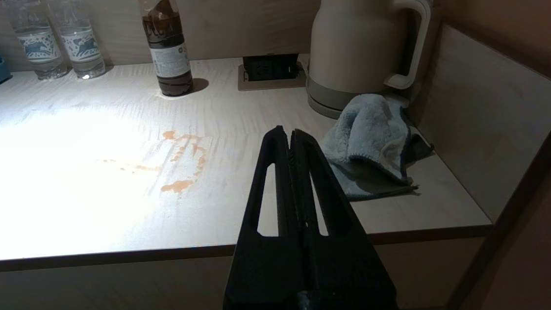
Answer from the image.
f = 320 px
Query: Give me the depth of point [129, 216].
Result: 13.9 in.
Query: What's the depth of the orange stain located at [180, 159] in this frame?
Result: 17.1 in.
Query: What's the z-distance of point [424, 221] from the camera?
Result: 13.3 in.
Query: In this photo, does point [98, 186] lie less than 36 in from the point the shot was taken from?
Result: Yep.
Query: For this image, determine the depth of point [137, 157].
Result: 17.3 in.
